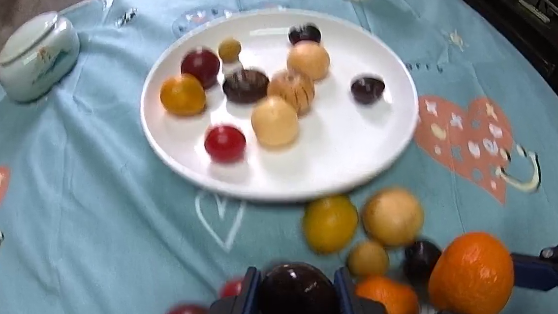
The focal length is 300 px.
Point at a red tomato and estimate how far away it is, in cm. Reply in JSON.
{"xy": [226, 142], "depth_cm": 22.1}
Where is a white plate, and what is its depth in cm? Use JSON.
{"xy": [346, 142], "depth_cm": 25.6}
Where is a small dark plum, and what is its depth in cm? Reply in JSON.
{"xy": [300, 302], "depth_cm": 10.5}
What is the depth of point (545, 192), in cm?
25.0
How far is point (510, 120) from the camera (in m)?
0.295
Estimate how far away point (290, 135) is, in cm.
23.7
